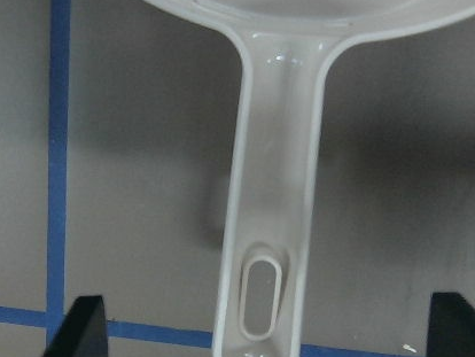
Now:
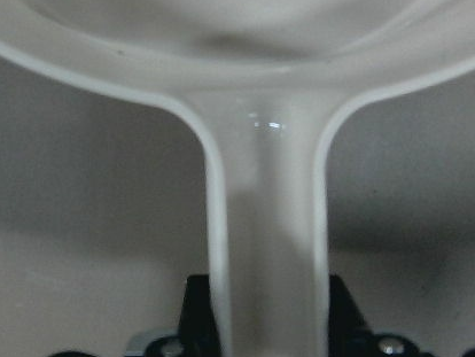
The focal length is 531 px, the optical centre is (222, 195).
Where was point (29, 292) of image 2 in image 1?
[148, 195]
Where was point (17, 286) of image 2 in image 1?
[140, 190]
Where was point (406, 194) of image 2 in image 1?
[442, 131]
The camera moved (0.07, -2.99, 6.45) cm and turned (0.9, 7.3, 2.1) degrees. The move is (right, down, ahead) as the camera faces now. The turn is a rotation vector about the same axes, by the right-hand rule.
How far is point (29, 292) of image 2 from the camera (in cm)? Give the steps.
In image 1: (148, 195)
Lens distortion: small
With the camera's turn undone = (148, 195) rotated by (-0.9, -7.3, -2.1) degrees = (78, 208)
Shift in y = 208 - 292 = -84 px
Pixels from centre = 208 - 195 = 13 px
Depth = (focal length × move down - pixels from centre × move ahead) / shift = (531 × (-2.99) - 13 × 6.45) / (-84) = (-1587.69 - 83.85) / (-84) = -1671.54 / (-84) = 19.9 cm
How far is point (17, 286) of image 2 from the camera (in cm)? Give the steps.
In image 1: (140, 190)
Lens distortion: small
With the camera's turn undone = (140, 190) rotated by (-0.9, -7.3, -2.1) degrees = (69, 203)
Shift in y = 203 - 286 = -83 px
Pixels from centre = 203 - 195 = 8 px
Depth = (focal length × move down - pixels from centre × move ahead) / shift = (531 × (-2.99) - 8 × 6.45) / (-83) = (-1587.69 - 51.6) / (-83) = -1639.29 / (-83) = 19.8 cm
